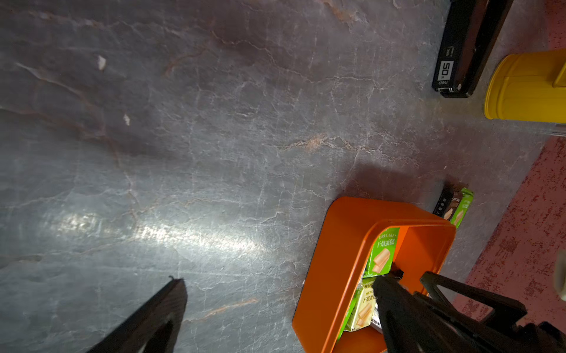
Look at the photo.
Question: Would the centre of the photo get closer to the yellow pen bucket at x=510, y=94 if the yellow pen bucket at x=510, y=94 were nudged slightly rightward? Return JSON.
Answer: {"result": "no"}

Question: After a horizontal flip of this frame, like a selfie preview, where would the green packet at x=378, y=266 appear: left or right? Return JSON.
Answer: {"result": "left"}

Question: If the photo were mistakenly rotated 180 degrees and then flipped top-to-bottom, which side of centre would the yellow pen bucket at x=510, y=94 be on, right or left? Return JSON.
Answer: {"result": "left"}

